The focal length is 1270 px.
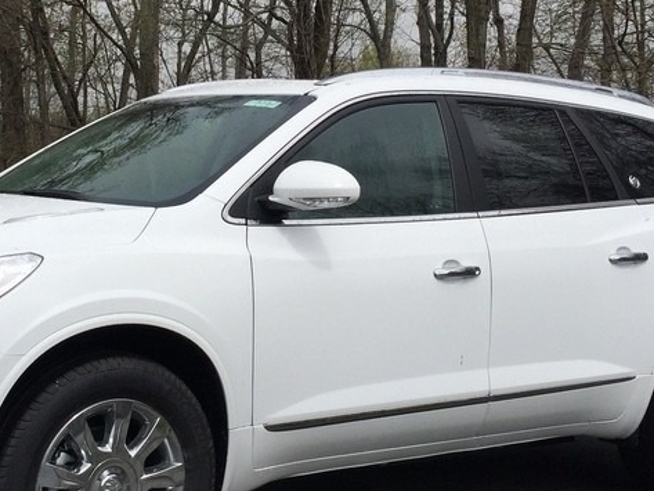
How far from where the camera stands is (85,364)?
3.95 meters

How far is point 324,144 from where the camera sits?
188 inches

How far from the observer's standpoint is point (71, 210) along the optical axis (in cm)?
430

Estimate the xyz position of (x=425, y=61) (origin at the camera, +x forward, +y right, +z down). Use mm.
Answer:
(17417, 1340, -2519)

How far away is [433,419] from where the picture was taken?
4828 mm

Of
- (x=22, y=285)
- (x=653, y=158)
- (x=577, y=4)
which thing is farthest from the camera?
(x=577, y=4)

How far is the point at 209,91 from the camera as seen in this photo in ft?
17.6

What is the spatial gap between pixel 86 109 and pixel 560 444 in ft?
52.2

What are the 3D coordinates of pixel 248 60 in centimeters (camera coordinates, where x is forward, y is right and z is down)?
(1849, -115, -272)

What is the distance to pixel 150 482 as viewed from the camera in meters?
4.08

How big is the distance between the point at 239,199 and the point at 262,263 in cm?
24

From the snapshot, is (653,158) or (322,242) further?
(653,158)

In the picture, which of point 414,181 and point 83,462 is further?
point 414,181

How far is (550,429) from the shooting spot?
5329 mm

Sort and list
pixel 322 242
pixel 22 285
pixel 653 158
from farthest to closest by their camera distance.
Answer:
pixel 653 158 > pixel 322 242 > pixel 22 285

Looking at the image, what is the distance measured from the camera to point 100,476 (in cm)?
398

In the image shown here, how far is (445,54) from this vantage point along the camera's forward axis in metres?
16.4

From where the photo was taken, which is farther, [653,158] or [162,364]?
[653,158]

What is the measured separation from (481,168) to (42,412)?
218 cm

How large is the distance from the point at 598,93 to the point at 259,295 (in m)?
2.40

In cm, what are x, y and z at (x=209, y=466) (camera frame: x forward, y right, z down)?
(421, -39, 72)

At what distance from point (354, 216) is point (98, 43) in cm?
1652

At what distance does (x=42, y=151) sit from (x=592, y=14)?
11532 millimetres
